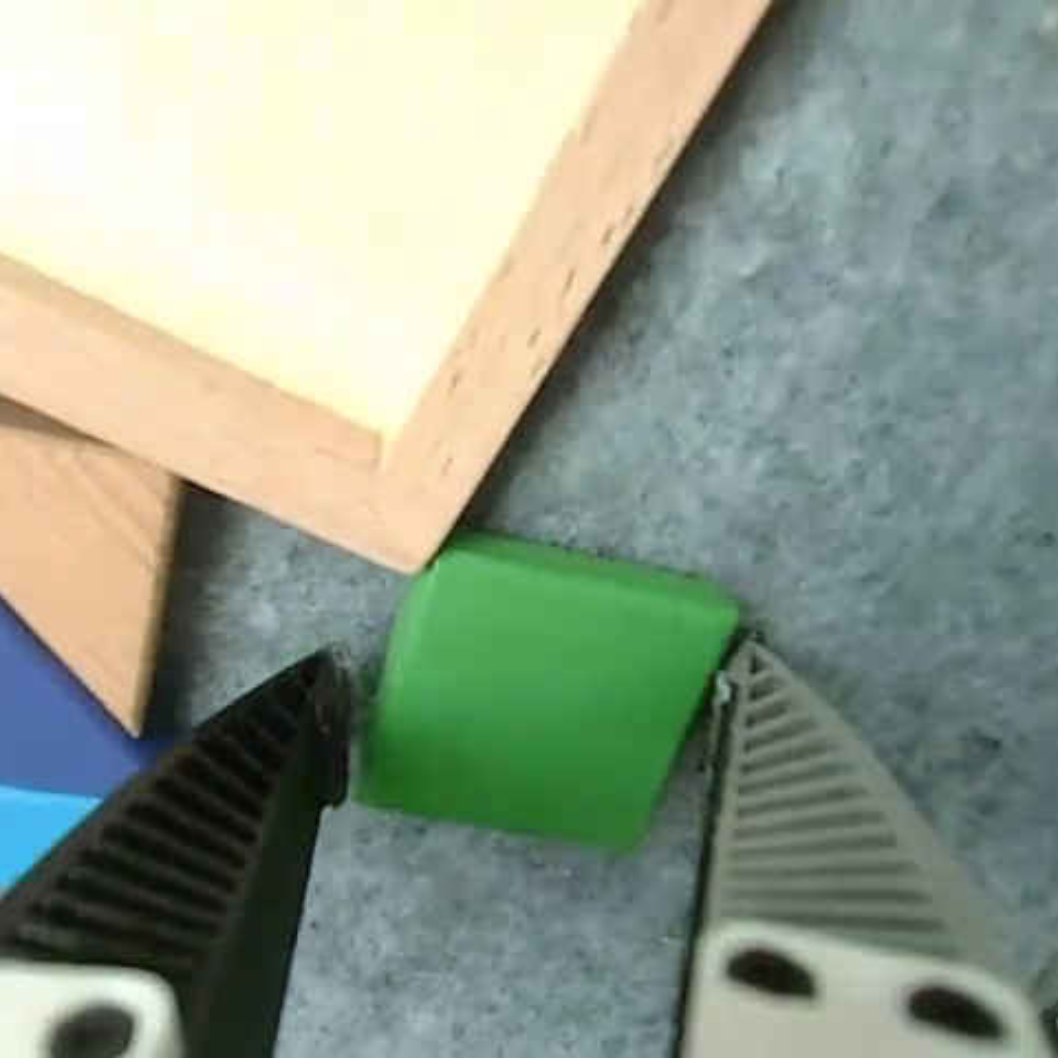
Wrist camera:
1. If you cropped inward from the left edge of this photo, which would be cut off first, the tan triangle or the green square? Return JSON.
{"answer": "the tan triangle"}
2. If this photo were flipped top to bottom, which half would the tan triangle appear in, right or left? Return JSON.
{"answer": "left"}
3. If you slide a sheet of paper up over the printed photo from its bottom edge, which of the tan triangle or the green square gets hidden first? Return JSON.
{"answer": "the green square"}
